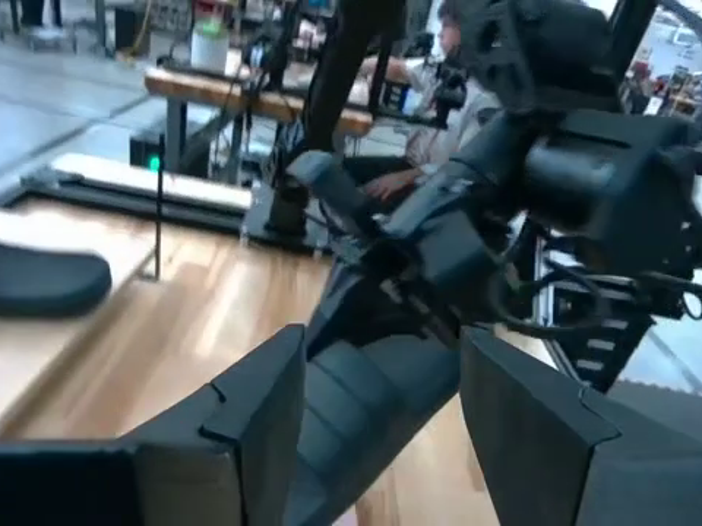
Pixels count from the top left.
the point at (106, 29) distance to camera: 504.3 centimetres
which nearer the point at (183, 235) vs the point at (686, 333): The point at (183, 235)
deeper of the point at (476, 421) and the point at (575, 395): The point at (476, 421)
camera-to-point at (28, 373) distance: 35.8 centimetres
